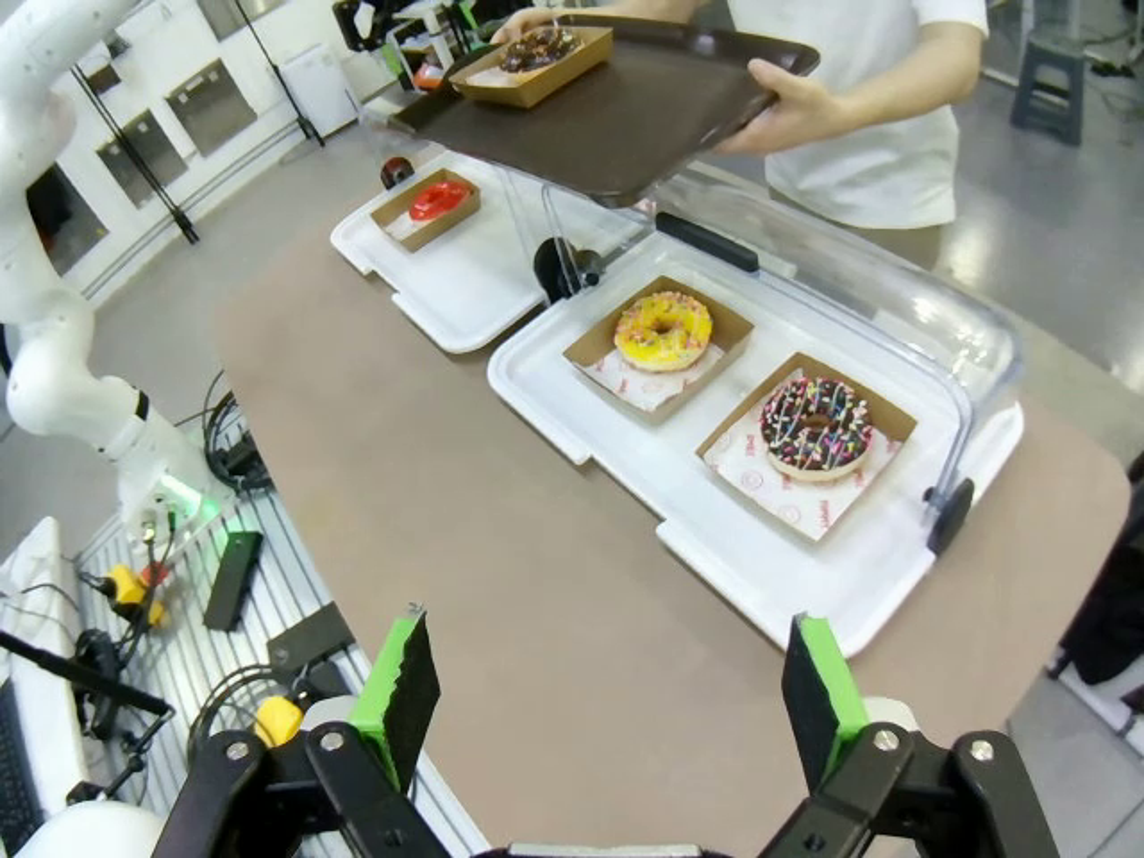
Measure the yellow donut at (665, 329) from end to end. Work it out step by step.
Real size ~ 9.0 cm
Edges: (619, 323), (708, 341)
Size in pixels = sqrt((708 - 619)**2 + (341 - 323)**2) = 91 px
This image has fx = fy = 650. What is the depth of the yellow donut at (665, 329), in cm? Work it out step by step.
Distance = focal length * real size / size in pixels = 650 * 9.0 / 91 = 64.3 cm
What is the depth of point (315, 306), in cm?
87.8
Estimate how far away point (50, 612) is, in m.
0.806
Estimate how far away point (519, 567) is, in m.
0.547
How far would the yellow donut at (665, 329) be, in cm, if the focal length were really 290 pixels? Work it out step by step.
Distance = focal length * real size / size in pixels = 290 * 9.0 / 91 = 28.7 cm
